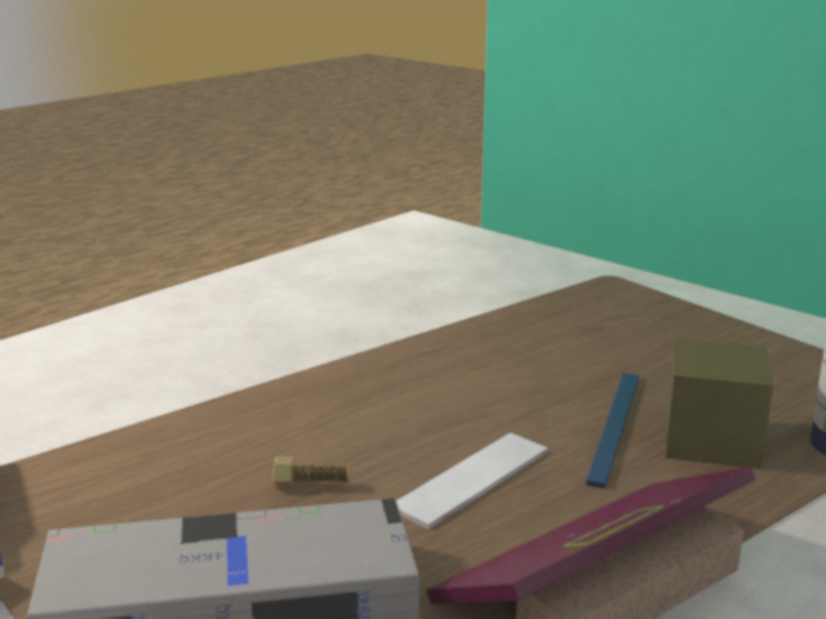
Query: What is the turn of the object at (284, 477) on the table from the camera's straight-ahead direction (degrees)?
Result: 87°
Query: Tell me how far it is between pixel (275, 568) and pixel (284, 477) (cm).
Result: 11.0cm
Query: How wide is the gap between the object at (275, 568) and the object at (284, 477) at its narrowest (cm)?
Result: 5.4cm
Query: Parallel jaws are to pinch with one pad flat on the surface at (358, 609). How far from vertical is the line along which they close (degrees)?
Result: 90°
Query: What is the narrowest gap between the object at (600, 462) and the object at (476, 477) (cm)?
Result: 2.8cm
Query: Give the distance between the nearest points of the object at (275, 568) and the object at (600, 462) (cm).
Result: 12.0cm
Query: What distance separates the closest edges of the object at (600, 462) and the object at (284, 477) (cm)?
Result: 13.3cm
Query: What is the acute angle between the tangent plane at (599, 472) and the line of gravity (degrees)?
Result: 89°
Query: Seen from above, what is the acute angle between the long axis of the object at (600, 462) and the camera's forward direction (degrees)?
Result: 18°
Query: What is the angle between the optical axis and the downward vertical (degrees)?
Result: 68°
